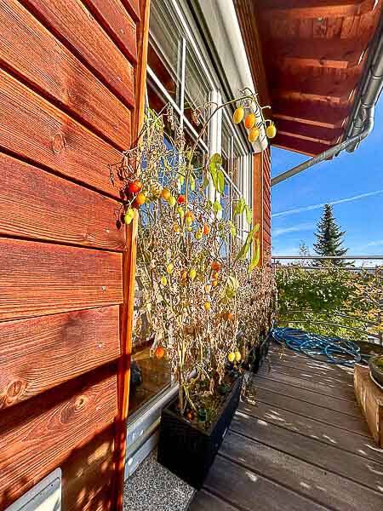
Is point 353,22 more distant from the camera than 3 feet? Return JSON. Answer: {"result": true}
What's the camera's distance to the black plastic planter seen at 194,440, in feet? A rough figure will do. Return JSON. Answer: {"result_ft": 4}
whats closer to the camera the blue garden hose seen at 318,346 or point 148,244
Return JSON. Answer: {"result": "point 148,244"}
how much farther is point 250,170 compared to point 382,385
Measure in feet. A rough figure will do. Return JSON. Answer: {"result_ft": 5}
What is the true 3D distance from point 382,385 to the black plastic planter seen at 194,440, in feet? A rough figure will do. Return JSON. Answer: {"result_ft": 4}
